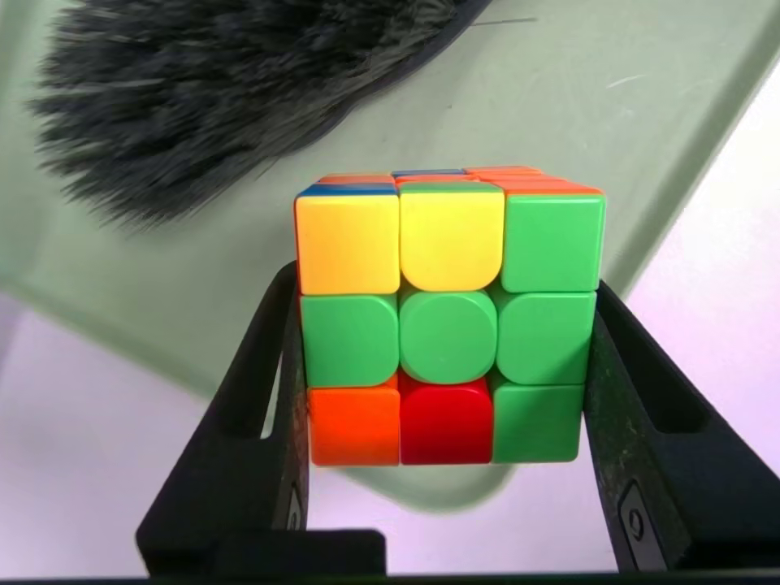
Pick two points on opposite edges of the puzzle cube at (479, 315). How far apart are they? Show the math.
Real size ≈ 6.0 cm
Edges: (300, 319), (594, 313)
Size in the image = √((594 − 300)² + (319 − 313)²) = 294 px
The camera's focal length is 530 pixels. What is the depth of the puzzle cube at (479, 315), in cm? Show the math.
Distance from the camera = focal length × real size / size in the image = 530 × 6.0 / 294 = 10.8 cm
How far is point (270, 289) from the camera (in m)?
0.12
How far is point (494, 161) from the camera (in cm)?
20.9
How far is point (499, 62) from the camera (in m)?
0.20
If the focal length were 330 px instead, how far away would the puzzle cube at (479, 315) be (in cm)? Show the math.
Distance from the camera = focal length × real size / size in the image = 330 × 6.0 / 294 = 6.7 cm
